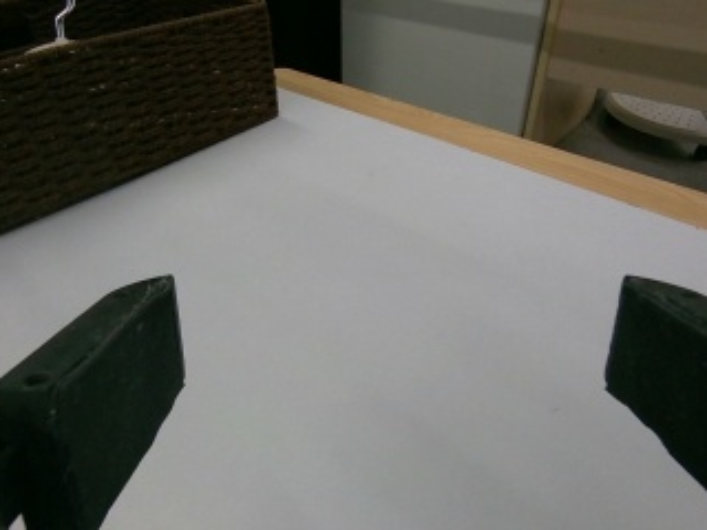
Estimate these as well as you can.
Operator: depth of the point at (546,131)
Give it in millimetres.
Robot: 1609
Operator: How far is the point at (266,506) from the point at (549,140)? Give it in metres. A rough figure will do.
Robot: 1.69
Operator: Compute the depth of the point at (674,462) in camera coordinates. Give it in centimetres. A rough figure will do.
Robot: 23
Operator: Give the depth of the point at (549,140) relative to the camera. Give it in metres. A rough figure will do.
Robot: 1.66
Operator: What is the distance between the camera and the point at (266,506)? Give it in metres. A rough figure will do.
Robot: 0.22
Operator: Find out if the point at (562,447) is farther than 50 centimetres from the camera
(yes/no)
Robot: no
